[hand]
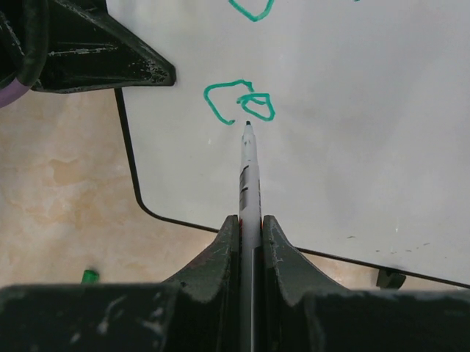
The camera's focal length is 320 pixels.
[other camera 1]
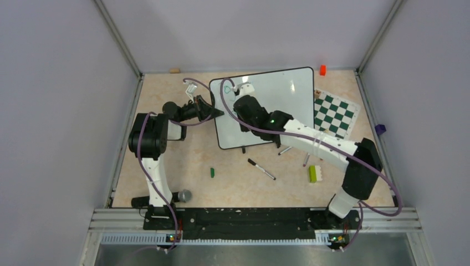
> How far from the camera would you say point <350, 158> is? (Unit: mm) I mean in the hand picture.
Roughly 219 millimetres
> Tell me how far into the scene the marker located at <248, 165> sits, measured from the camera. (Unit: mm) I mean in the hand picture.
Roughly 161 millimetres
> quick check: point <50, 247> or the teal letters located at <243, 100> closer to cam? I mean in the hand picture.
The teal letters located at <243, 100>
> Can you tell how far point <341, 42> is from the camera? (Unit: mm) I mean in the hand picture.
Roughly 169 millimetres
